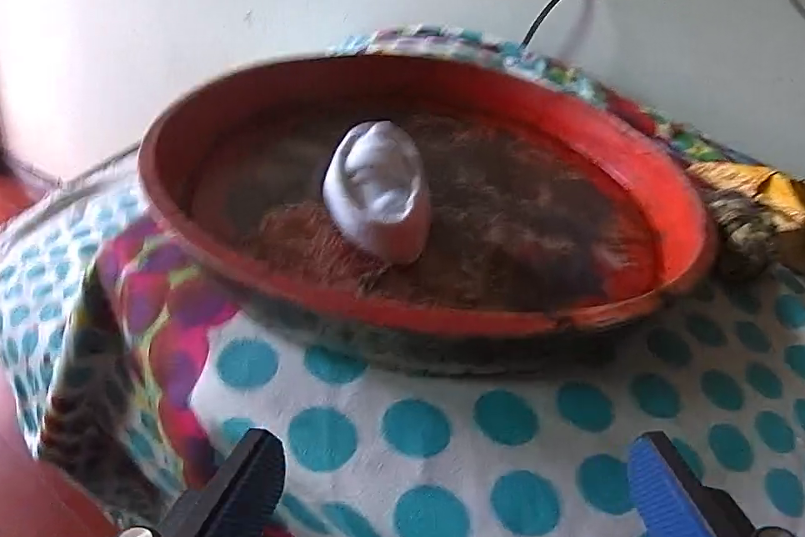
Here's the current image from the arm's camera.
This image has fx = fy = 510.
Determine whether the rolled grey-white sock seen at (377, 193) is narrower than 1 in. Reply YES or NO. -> NO.
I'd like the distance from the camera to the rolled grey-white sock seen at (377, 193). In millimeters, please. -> ~221 mm.
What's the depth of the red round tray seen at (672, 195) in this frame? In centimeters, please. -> ~30.2 cm.
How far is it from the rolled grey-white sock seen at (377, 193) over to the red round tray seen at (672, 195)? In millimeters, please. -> ~191 mm.
